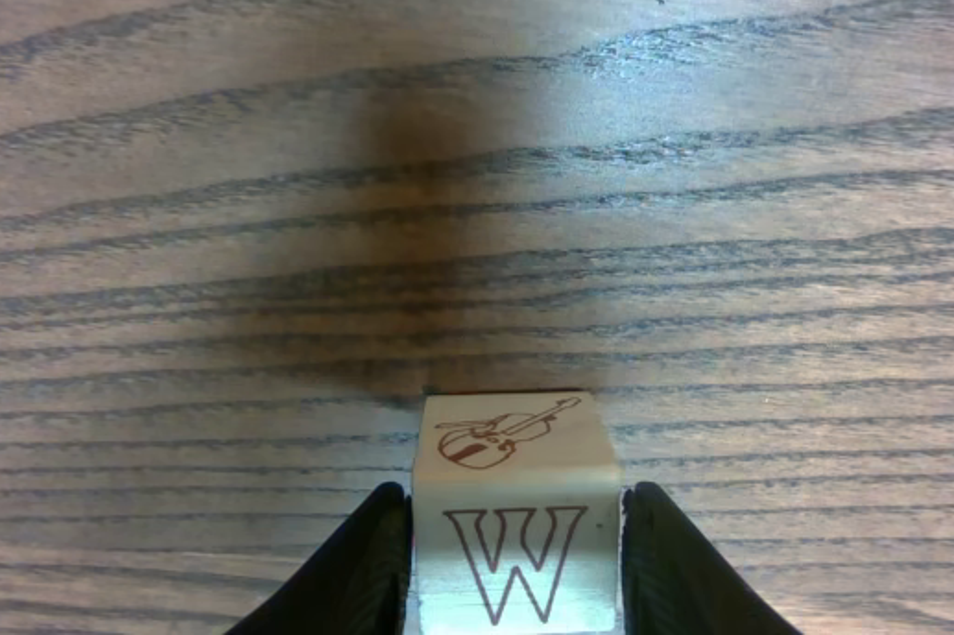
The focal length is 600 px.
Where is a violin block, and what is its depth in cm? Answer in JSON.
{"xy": [517, 477], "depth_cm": 8.7}
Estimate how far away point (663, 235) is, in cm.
10.8
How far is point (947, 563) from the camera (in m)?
0.128
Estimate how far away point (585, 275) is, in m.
0.109
